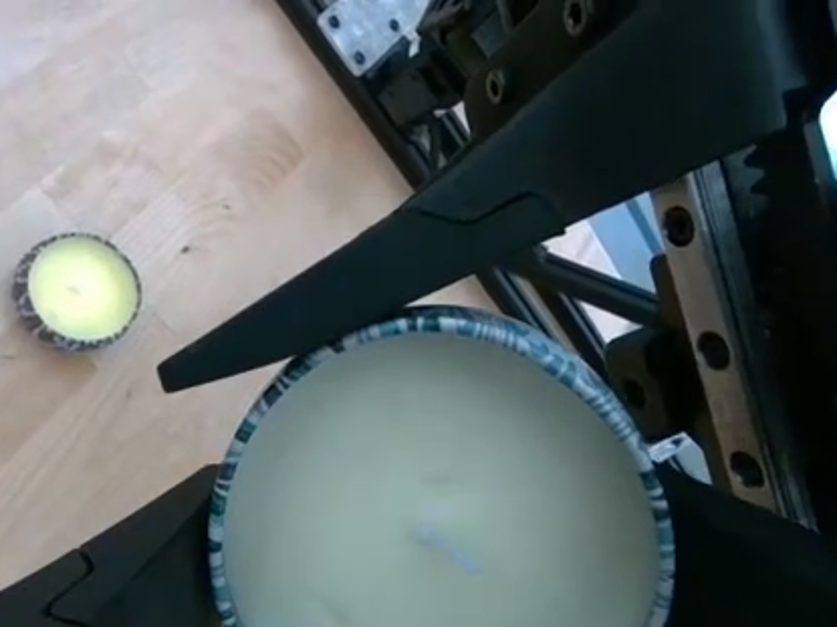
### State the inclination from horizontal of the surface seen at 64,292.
15 deg

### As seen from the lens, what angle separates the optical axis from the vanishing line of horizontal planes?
46 deg

